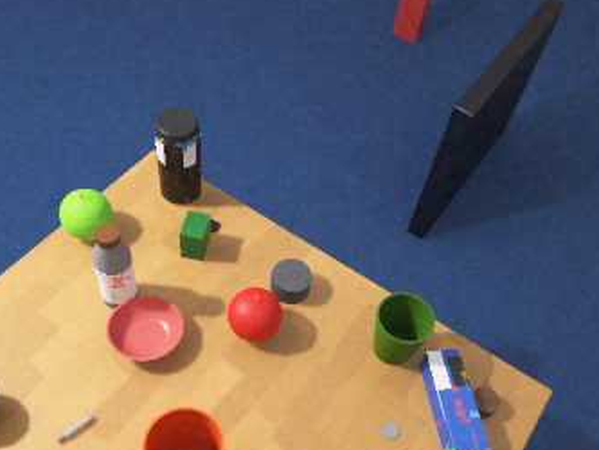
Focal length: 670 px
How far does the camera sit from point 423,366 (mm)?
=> about 877 millimetres
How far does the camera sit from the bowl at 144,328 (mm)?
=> about 883 millimetres
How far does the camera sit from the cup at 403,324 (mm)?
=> about 905 millimetres
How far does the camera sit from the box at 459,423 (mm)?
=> about 804 millimetres
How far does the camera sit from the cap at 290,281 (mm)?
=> about 923 millimetres
